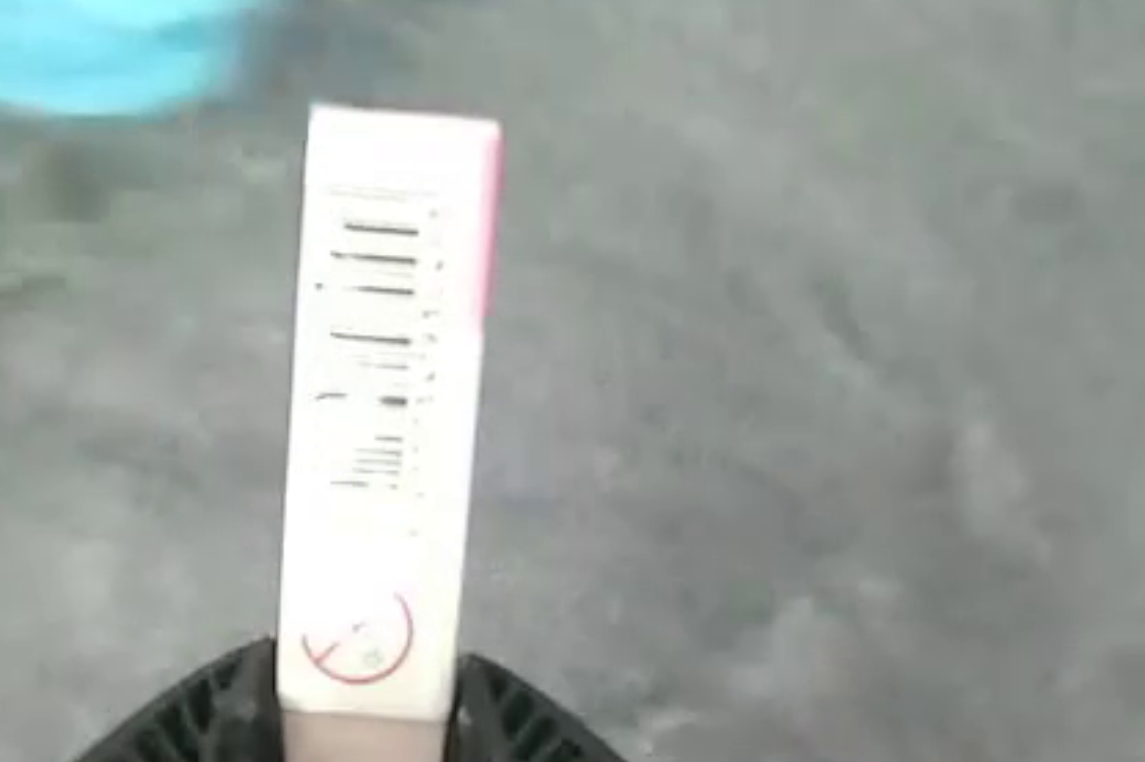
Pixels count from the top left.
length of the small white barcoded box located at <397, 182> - 5.9 cm
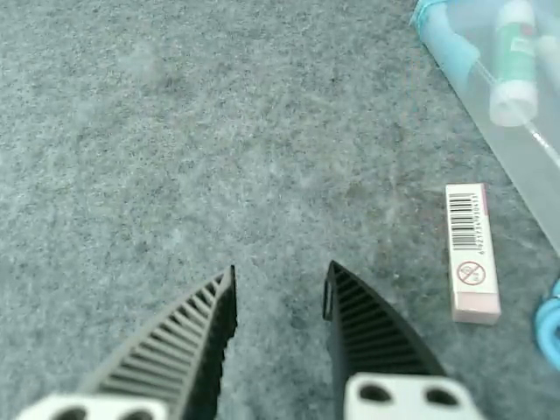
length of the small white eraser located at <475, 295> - 5.6 cm
